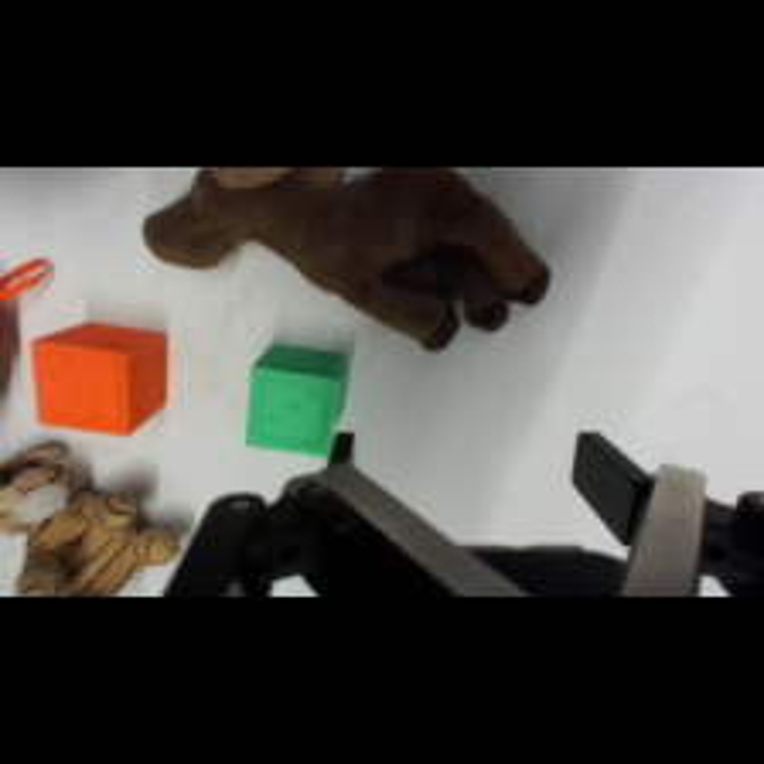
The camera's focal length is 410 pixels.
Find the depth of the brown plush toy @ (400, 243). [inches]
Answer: 9 inches
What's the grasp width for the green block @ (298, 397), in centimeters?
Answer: 5 centimeters
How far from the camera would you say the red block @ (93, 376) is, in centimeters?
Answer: 25 centimeters
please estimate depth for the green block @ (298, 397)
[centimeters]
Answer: 26 centimeters
